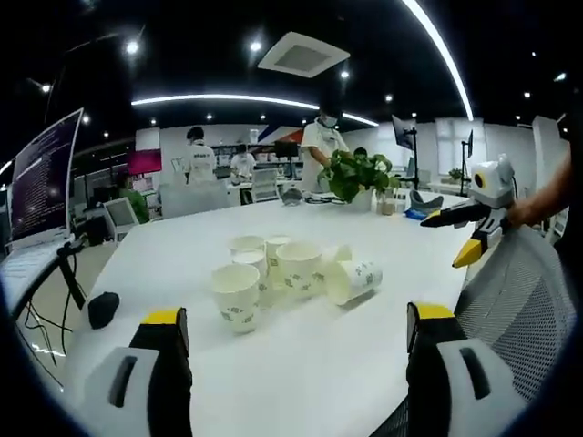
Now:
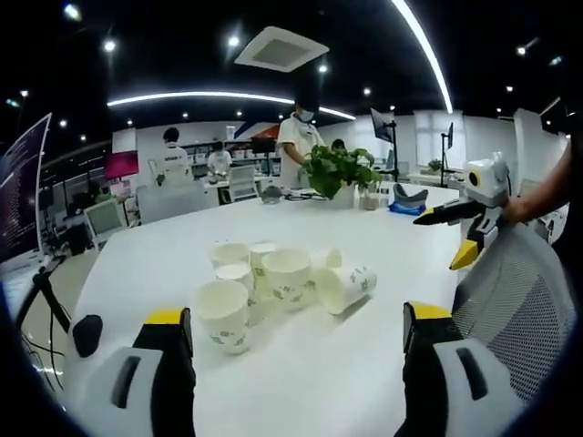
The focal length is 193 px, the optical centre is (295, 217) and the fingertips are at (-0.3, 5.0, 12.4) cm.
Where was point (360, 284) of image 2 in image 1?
[365, 277]
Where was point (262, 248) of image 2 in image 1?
[278, 240]
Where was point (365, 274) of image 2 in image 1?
[371, 269]
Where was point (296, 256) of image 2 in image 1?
[308, 246]
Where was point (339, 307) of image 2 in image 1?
[344, 298]
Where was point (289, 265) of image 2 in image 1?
[300, 254]
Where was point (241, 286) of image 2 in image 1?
[254, 269]
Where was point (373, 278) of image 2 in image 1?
[378, 273]
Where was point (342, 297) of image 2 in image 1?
[347, 289]
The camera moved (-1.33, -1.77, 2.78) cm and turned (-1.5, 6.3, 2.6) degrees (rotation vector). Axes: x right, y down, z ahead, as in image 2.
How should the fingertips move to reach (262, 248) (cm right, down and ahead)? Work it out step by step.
In image 1: (278, 240)
Lens distortion: small
Without the rotation = (278, 240) rotated by (1.5, -6.3, -2.6) degrees = (257, 236)
Shift in y = 236 − 248 = -12 px
Pixels from centre = 236 − 217 = 19 px
Depth = (focal length × move down − pixels from centre × move ahead) / shift = (193 × (-1.77) − 19 × 2.78) / (-12) = (-341.61 − 52.82) / (-12) = -394.43 / (-12) = 32.9 cm
Right of the camera = (x − centre x) × depth / focal length = (262 − 295) × 32.9 / 193 = -5.6 cm
Down from the camera = (y − centre y) × depth / focal length = (248 − 217) × 32.9 / 193 = 5.3 cm
Offset = (right, down, depth) − fingertips = (-5.6, 5.3, 32.9) − (-0.3, 5.0, 12.4) = (-5.3, 0.3, 20.5) cm
If I closed now, would that point be between the fingertips? no
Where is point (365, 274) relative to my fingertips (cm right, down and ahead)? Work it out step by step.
In image 1: (371, 269)
Lens distortion: too large to triangulate
Depth by eye ≈ 28.0 cm
Right of the camera ≈ 11.0 cm
Down from the camera ≈ 9.0 cm
Offset = (right, down, depth) − fingertips = (11.0, 9.0, 28.0) − (-0.3, 5.0, 12.4) = (11.3, 4.0, 15.6) cm
If I closed now, would that point be between the fingertips? no
